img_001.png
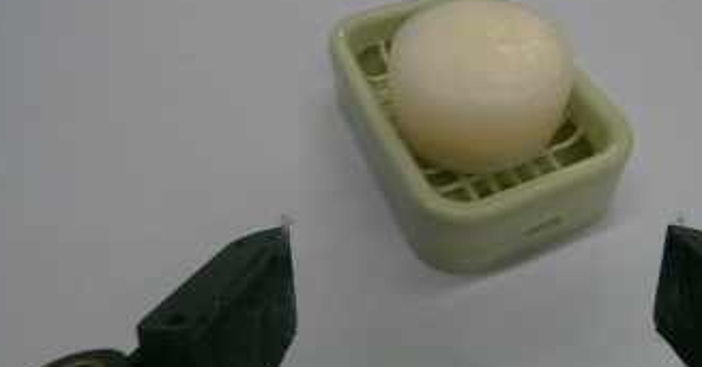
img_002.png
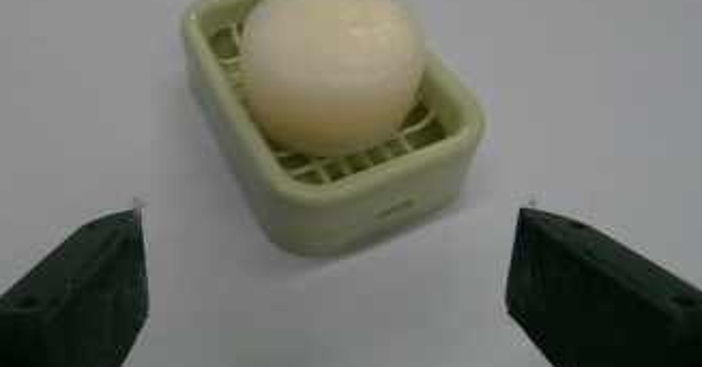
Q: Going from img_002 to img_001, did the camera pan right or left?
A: Left.
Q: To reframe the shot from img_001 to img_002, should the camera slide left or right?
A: Right.
